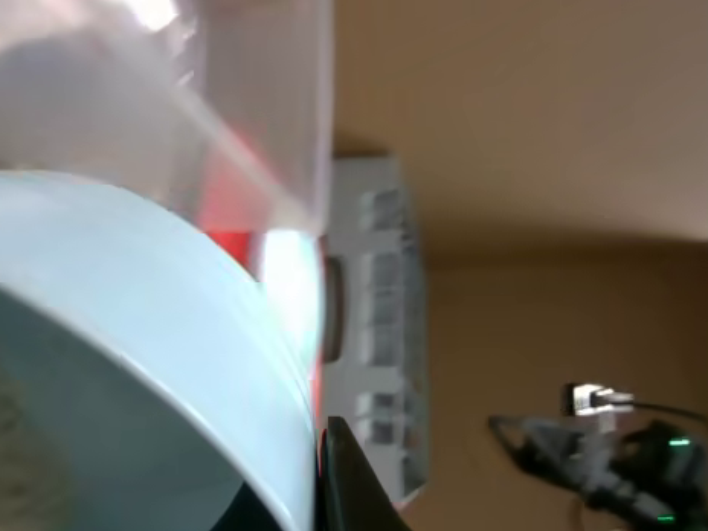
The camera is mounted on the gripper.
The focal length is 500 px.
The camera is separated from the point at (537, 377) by 1157 millimetres.
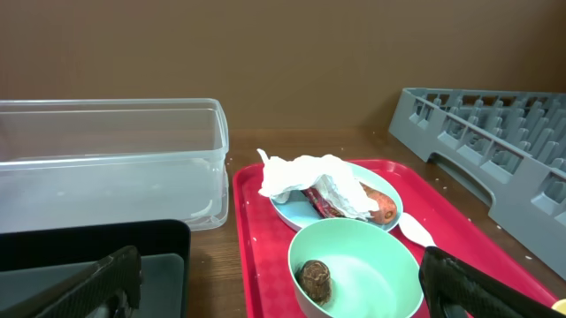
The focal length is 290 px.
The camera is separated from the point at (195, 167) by 306 millimetres.
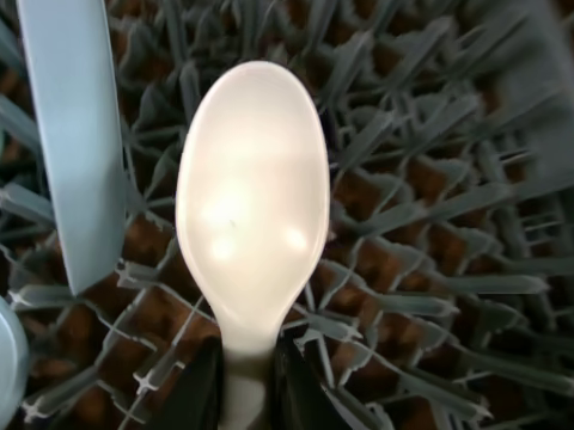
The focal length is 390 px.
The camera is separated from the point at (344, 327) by 199 millimetres.
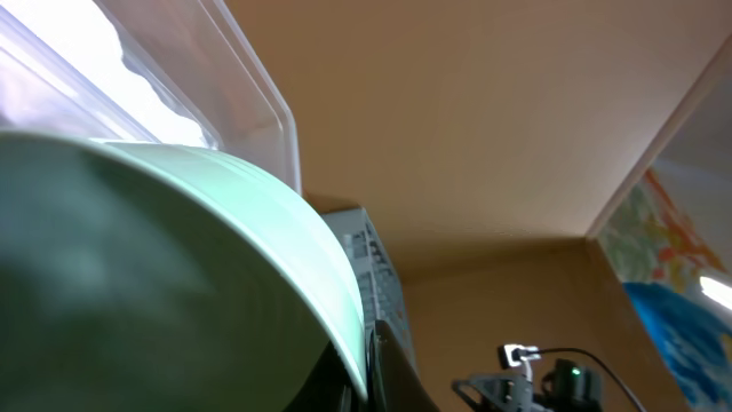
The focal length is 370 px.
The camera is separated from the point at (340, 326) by 73 millimetres.
